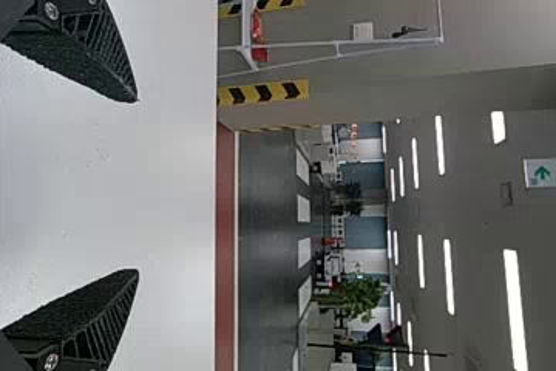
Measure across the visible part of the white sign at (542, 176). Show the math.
Actual size ≈ 22.1 cm
Edges: (541, 160), (543, 187)
Size in pixels = √((543 − 541)² + (187 − 160)²) = 27 px
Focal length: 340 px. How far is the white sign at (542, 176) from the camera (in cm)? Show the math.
Distance = focal length × actual size / size in pixels = 340 × 22.1 / 27 = 278.3 cm
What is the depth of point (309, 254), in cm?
812.6
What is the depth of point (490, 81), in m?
2.08
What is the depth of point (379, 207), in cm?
912.2
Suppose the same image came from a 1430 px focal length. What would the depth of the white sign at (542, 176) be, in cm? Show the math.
Distance = focal length × actual size / size in pixels = 1430 × 22.1 / 27 = 1170.5 cm
